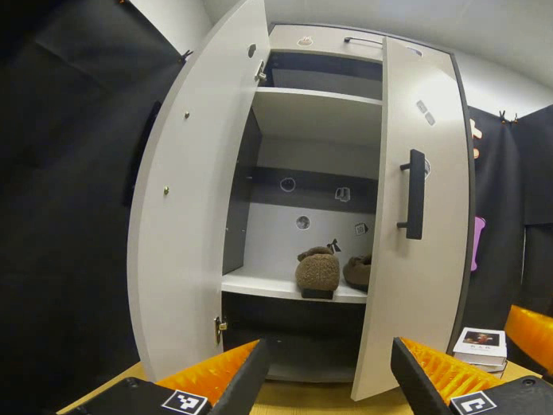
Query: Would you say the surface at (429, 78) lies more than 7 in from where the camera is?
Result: Yes
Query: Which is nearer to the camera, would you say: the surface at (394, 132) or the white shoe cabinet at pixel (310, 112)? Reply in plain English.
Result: Depth-wise, of the surface at (394, 132) and the white shoe cabinet at pixel (310, 112), the nearer is the surface at (394, 132).
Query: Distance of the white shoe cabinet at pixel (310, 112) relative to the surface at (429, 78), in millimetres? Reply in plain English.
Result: As the crow flies, the surface at (429, 78) to the white shoe cabinet at pixel (310, 112) is 300 mm.
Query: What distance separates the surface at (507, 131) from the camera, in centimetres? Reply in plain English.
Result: The estimated depth of the surface at (507, 131) from the camera is 86.7 cm.
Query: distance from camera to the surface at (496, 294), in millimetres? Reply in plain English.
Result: The surface at (496, 294) appears at a camera distance of 813 mm.
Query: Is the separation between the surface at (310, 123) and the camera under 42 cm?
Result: No
